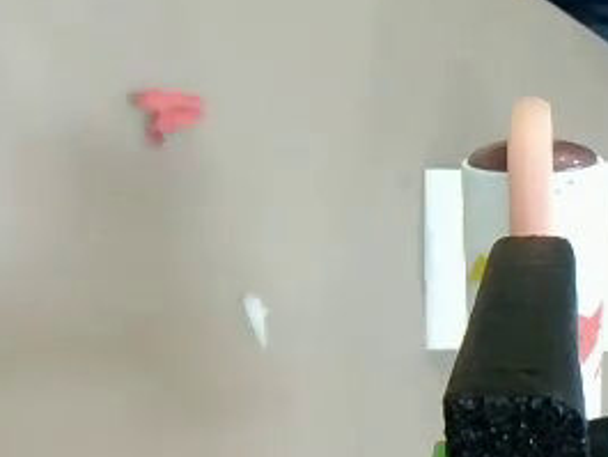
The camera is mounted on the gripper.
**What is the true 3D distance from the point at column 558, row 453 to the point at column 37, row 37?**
0.262m

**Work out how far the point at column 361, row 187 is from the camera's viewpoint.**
0.429m

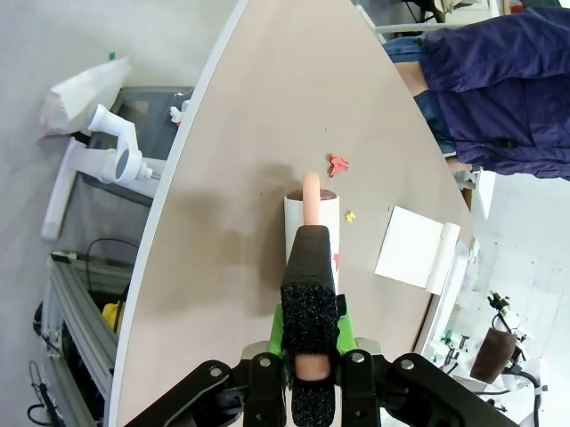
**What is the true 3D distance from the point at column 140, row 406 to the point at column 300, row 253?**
0.185m

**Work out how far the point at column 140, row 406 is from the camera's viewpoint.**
0.201m

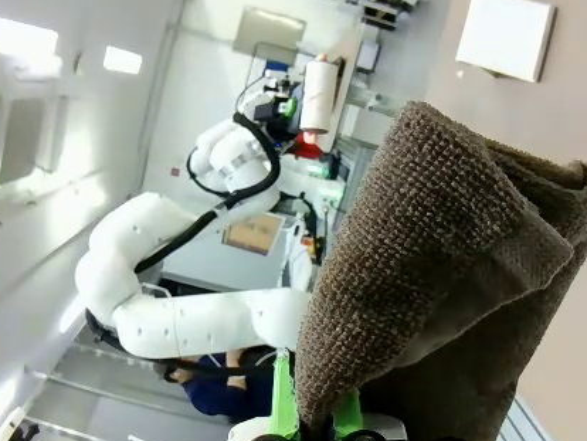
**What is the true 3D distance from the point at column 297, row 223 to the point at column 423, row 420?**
2.862m

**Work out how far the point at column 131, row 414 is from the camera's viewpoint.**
3.795m

